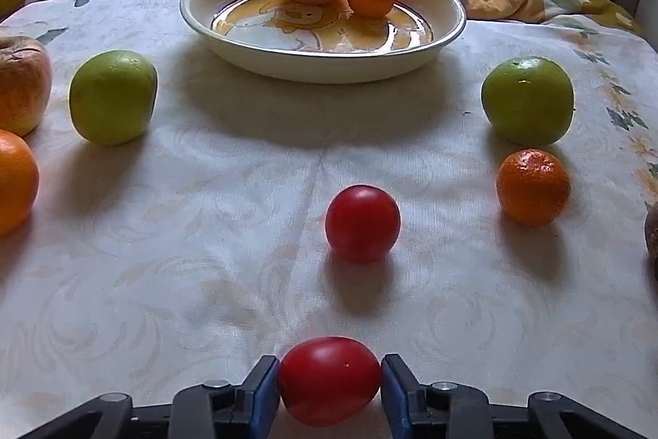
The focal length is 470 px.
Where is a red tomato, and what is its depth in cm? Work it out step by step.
Pixel: (330, 376)
Edges: (316, 338), (343, 420)
Span in the image = sqrt((343 - 316)^2 + (420 - 338)^2) = 86 px
Actual span: about 2.6 cm
Distance from the camera = focal length * actual span / span in the image = 470 * 2.6 / 86 = 14.2 cm
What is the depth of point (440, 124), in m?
0.26
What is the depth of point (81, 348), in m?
0.16
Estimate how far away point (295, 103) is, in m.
0.26
